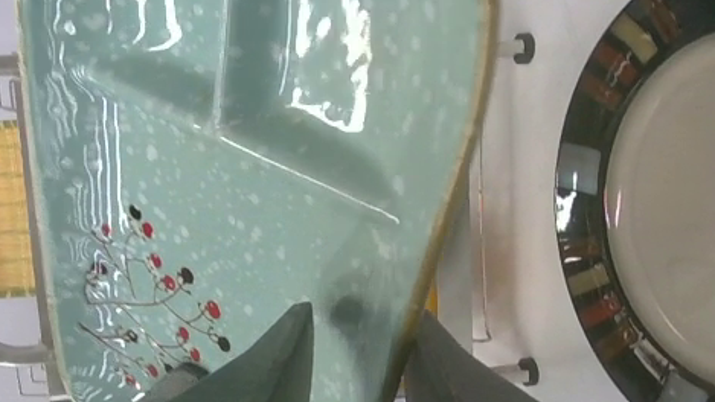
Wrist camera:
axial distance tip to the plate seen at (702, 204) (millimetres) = 111
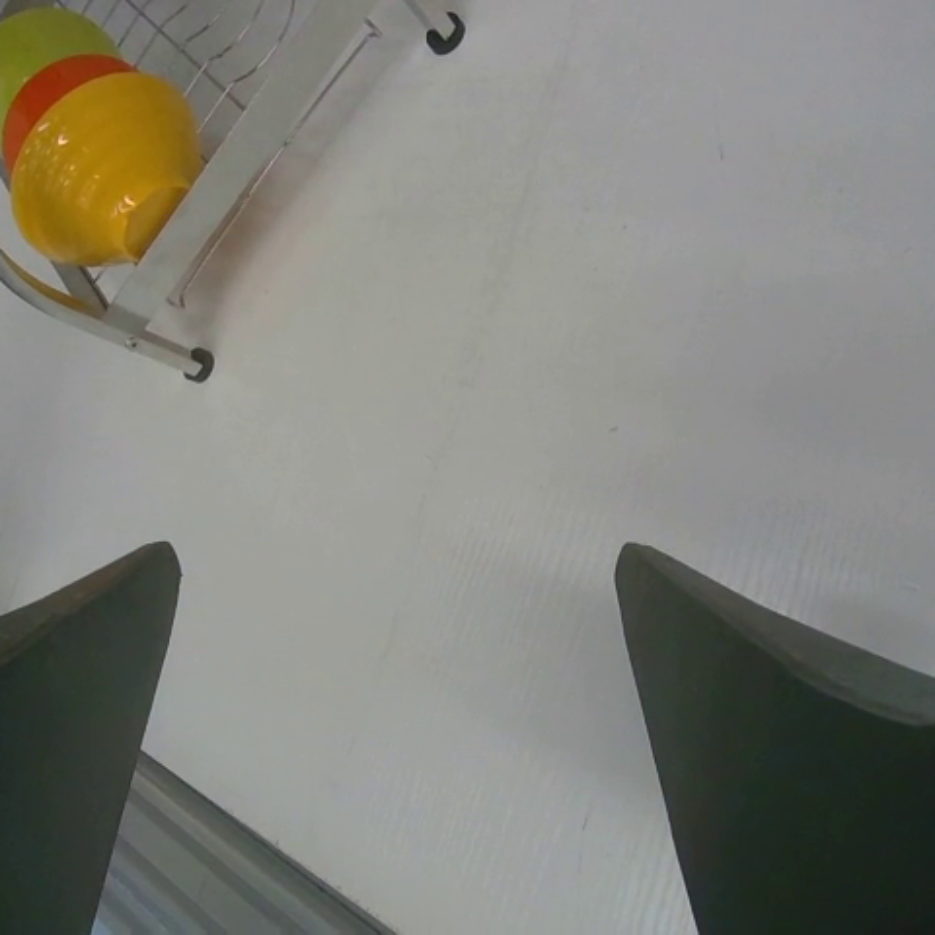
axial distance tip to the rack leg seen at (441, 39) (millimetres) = 404
